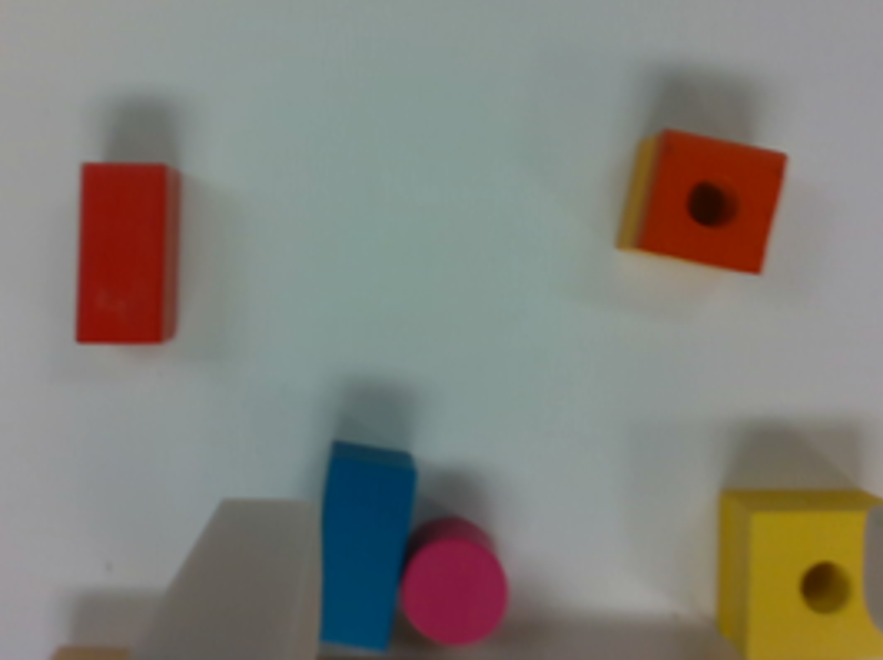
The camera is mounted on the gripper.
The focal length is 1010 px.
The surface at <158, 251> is 1.1 inches above the tabletop.
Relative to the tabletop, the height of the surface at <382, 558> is 1.1 inches.
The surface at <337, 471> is 1.1 inches above the tabletop.
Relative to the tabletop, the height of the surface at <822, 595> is 0.7 inches.
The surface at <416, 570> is 1.0 inches above the tabletop.
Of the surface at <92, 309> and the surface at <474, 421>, the surface at <92, 309> is higher.
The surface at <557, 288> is 0.0 inches above the tabletop.
